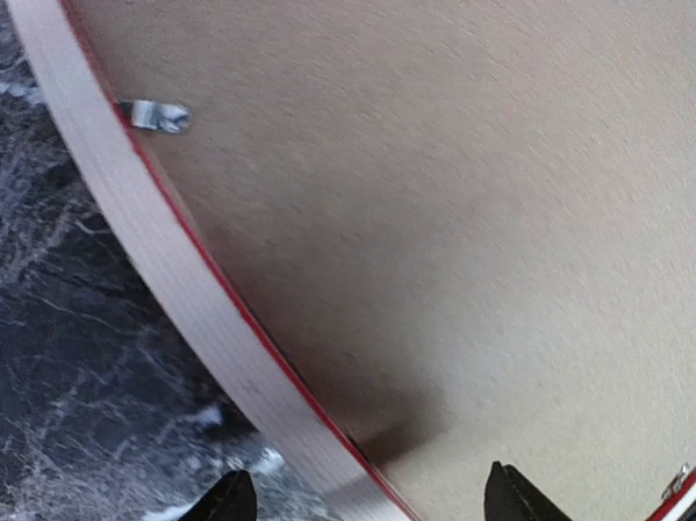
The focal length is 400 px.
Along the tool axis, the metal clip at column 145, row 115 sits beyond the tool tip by 4 cm.
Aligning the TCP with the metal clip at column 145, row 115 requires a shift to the left.
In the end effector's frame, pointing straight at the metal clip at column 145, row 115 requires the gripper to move up.
